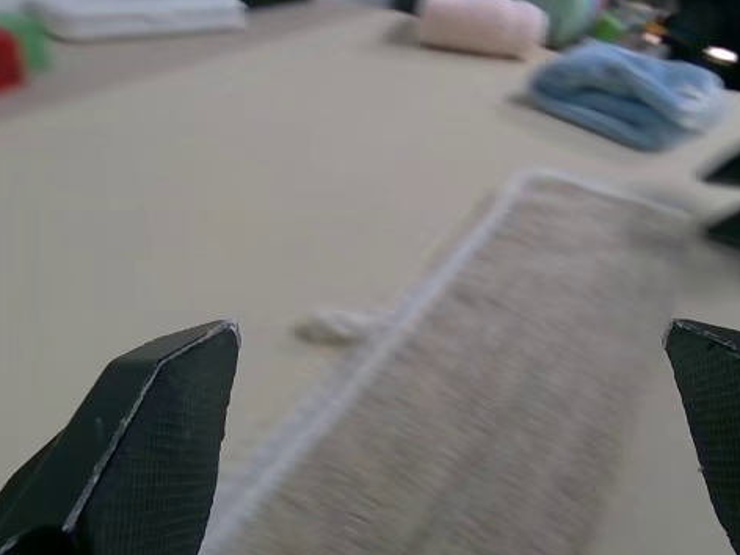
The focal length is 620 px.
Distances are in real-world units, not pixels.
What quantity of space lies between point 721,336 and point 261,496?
0.149 meters

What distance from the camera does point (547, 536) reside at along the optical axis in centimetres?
18.8

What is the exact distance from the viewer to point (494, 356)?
0.253m

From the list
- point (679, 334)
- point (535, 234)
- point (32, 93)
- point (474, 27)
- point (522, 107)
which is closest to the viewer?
point (679, 334)

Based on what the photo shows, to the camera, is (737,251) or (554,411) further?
(737,251)

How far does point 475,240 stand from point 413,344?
101mm

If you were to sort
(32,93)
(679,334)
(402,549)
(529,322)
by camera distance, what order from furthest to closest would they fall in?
(32,93) → (529,322) → (402,549) → (679,334)

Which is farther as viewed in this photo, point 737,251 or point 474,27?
point 474,27

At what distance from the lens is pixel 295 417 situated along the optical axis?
0.221 meters

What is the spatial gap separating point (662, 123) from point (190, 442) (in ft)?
1.678

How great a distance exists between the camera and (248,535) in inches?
7.09

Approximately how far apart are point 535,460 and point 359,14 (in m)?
0.716

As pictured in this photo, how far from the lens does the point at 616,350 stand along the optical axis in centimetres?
26.8

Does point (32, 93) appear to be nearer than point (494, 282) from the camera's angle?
No

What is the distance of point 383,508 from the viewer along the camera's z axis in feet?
0.621

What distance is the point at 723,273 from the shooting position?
0.334 meters

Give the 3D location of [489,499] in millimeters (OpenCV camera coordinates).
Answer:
(39, 72, 197)

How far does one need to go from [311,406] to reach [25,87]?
1.321 ft

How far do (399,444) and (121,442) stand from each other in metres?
0.156

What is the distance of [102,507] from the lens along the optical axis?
6.0cm

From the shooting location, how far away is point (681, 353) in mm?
97

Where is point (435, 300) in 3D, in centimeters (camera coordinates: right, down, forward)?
(3.0, 1.0, 28.0)

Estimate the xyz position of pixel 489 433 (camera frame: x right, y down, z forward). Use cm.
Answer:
(4.4, 5.6, 22.0)
